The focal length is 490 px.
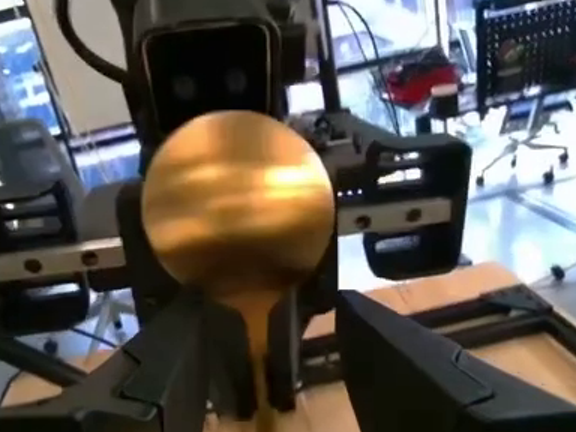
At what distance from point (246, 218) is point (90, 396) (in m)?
0.05

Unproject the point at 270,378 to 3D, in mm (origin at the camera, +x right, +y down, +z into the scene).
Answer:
(-5, 42, 125)

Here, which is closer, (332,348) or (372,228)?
(372,228)

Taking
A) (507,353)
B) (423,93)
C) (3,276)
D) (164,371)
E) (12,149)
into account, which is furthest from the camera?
(423,93)

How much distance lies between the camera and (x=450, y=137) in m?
0.19

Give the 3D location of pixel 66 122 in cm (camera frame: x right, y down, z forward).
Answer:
(-138.8, -58.9, 292.0)

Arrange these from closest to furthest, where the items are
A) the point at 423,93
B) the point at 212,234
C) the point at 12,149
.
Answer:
1. the point at 212,234
2. the point at 12,149
3. the point at 423,93

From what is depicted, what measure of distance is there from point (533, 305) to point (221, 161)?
641 mm

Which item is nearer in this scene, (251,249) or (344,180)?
(251,249)

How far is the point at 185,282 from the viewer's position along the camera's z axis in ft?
0.34

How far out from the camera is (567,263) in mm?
2329

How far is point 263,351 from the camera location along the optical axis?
12.1 cm

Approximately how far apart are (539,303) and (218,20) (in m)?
0.61

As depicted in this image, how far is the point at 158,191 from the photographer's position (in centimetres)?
10.2

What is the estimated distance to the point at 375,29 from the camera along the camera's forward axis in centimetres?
338.2

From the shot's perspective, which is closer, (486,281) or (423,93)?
(486,281)

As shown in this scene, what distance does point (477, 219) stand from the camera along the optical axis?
114.76 inches

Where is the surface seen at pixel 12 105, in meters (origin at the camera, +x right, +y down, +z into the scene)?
(-1.867, -0.750, 3.117)

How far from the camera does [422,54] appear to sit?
2579mm

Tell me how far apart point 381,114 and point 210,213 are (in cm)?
276.6

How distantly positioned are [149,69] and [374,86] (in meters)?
2.91

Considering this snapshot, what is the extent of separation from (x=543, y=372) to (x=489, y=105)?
1.79 m

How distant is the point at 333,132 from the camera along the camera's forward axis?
3.587 ft
